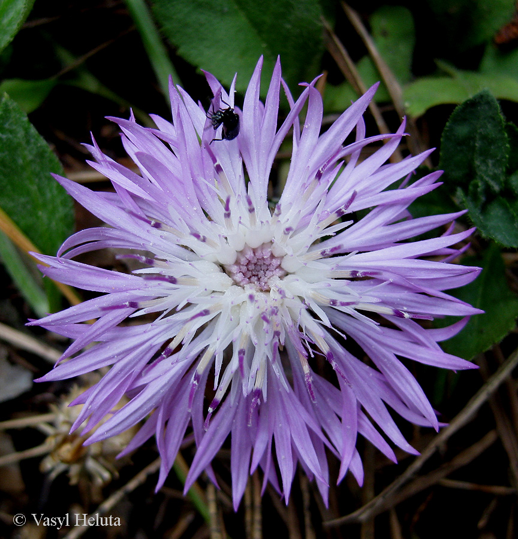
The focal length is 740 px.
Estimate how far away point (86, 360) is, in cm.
7.9
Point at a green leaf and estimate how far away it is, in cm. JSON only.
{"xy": [475, 145], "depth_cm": 8.9}
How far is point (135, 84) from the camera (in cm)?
10.9
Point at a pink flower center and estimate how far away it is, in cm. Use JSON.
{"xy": [256, 267], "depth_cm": 8.0}
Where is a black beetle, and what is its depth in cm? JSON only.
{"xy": [226, 121], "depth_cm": 7.8}
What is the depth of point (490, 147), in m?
0.089
